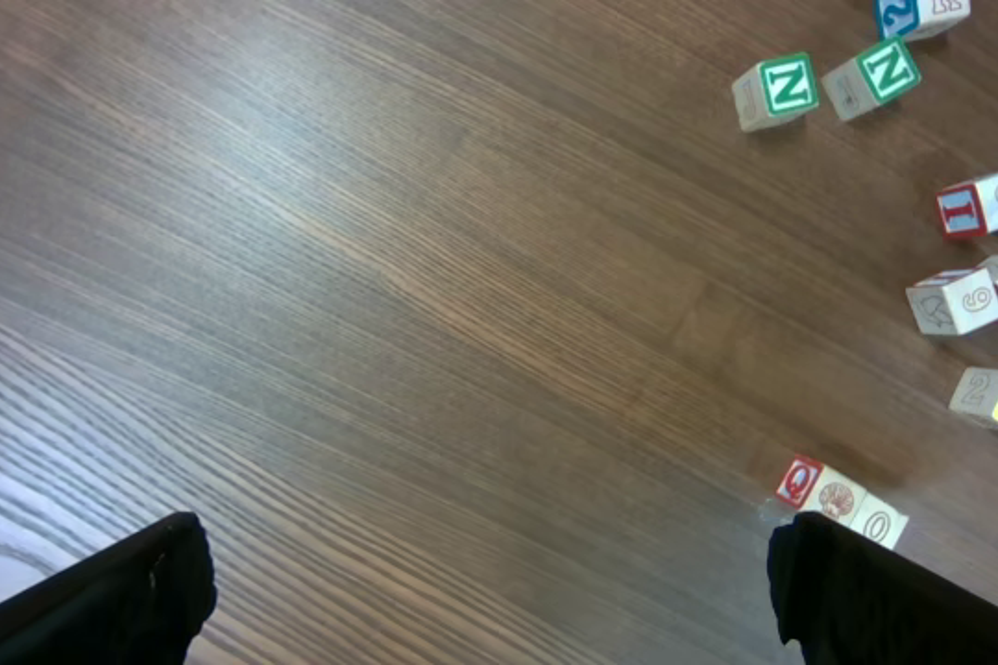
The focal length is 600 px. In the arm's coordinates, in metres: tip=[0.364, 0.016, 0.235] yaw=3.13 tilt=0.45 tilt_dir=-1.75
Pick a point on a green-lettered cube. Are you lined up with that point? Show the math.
Green-lettered cube: at (777, 93)
Going straight down, the gripper lands at: (461, 386)
Error right in the picture: about 0.166 m
Error up in the picture: about 0.162 m
Picture right, in the arm's axes = (cos(yaw), sin(yaw)) = (cos(3.13), sin(3.13)) = (-1.000, 0.012)
Picture up, in the arm's axes = (-sin(yaw), cos(yaw)) = (-0.012, -1.000)
Move = error right * picture right + error up * picture up = 0.166 * (-1.000, 0.012) + 0.162 * (-0.012, -1.000) = (-0.168, -0.160) m
New position = tip + move = (0.364, 0.016) + (-0.168, -0.160) = (0.196, -0.144) m
Distance to move = sqrt((-0.168)^2 + (-0.160)^2) = 0.232 m
Lined up (within 0.02 m)? 0.232 >= 0.02, so no
